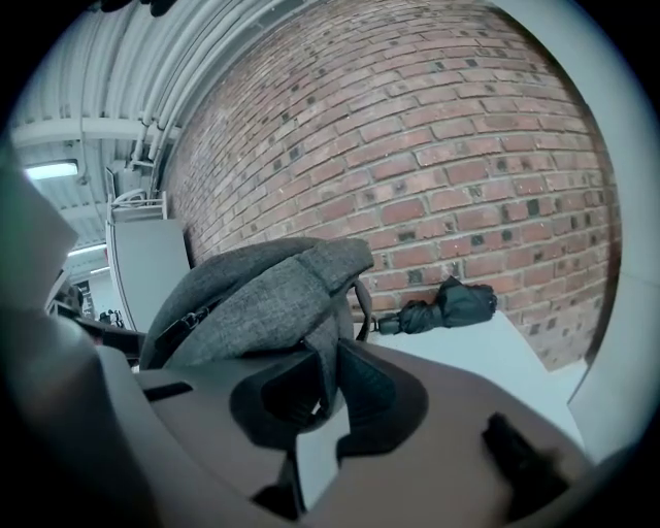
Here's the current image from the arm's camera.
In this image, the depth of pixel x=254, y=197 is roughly five hundred sixty-four millimetres.
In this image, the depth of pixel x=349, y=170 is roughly three hundred ninety-four millimetres.
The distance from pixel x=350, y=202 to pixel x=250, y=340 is four hundred ten millimetres.
